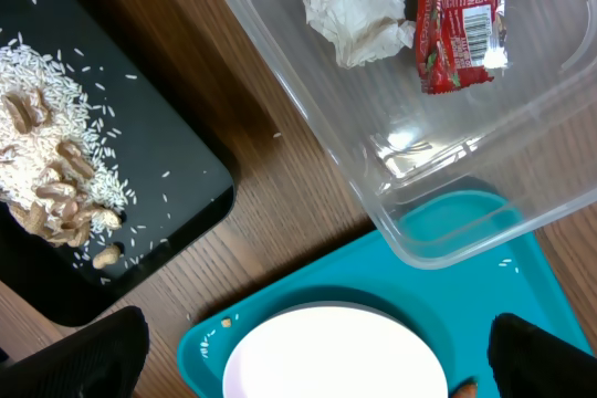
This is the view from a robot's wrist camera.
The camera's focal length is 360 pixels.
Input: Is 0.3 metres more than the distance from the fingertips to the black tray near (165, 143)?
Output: Yep
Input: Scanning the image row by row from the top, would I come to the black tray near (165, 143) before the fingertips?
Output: Yep
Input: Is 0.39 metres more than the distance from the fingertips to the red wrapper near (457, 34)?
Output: Yep
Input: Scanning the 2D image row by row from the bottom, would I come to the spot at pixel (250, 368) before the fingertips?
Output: Yep
